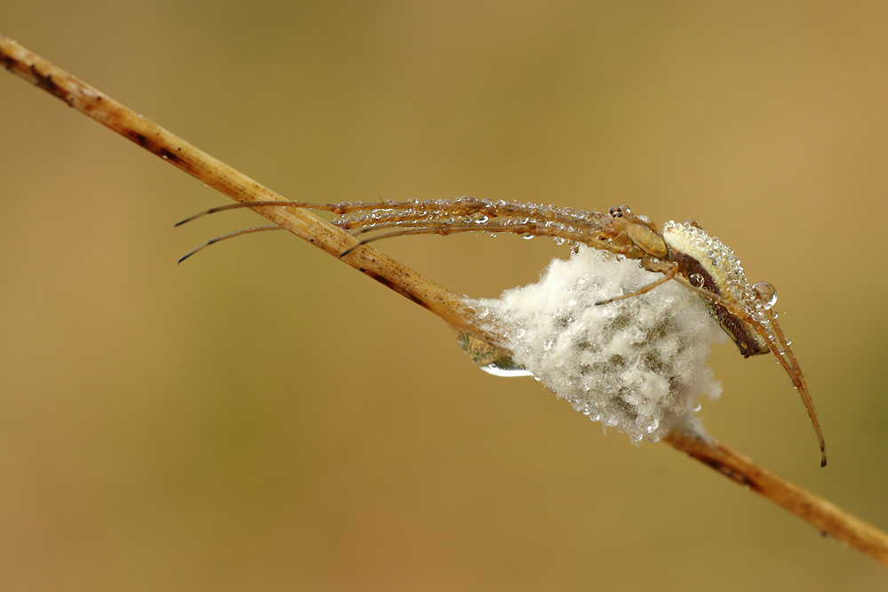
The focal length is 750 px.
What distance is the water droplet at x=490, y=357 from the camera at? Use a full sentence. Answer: From the lens, the water droplet at x=490, y=357 is about 1.3 inches away.
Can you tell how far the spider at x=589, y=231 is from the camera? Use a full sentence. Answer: The distance from the camera to the spider at x=589, y=231 comes out to 1.2 inches.
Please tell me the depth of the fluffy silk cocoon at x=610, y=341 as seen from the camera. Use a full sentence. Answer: The fluffy silk cocoon at x=610, y=341 is at a depth of 1.2 inches.
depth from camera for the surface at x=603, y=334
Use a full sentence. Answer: Relative to the camera, the surface at x=603, y=334 sits at a depth of 1.2 inches.
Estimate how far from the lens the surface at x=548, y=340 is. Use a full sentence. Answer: The camera is separated from the surface at x=548, y=340 by 1.2 inches.
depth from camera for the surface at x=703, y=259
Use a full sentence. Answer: The distance from the camera to the surface at x=703, y=259 comes out to 1.2 inches.
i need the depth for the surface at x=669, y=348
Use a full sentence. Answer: From the lens, the surface at x=669, y=348 is about 1.2 inches away.
